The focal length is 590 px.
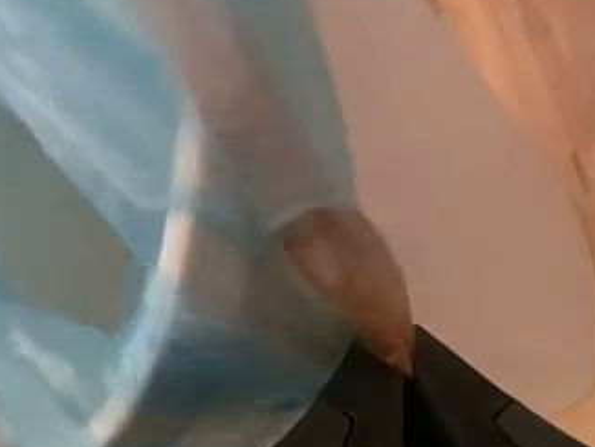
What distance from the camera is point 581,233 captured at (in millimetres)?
316

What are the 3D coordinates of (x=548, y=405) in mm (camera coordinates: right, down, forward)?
(133, 97, 299)

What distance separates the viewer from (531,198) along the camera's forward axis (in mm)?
337

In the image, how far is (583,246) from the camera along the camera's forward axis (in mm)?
313

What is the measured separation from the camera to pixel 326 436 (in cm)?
6.3

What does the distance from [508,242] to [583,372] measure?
0.082 m

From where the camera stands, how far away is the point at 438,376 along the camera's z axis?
3.12 inches

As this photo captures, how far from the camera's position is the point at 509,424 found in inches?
2.53

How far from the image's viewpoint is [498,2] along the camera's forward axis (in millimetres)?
391

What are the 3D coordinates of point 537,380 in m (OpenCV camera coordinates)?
(0.128, 0.084, 0.304)

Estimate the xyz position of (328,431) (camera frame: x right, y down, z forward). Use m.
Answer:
(0.003, 0.023, 0.064)

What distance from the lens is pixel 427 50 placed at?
40.7 centimetres

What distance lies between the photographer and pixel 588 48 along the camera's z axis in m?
0.341
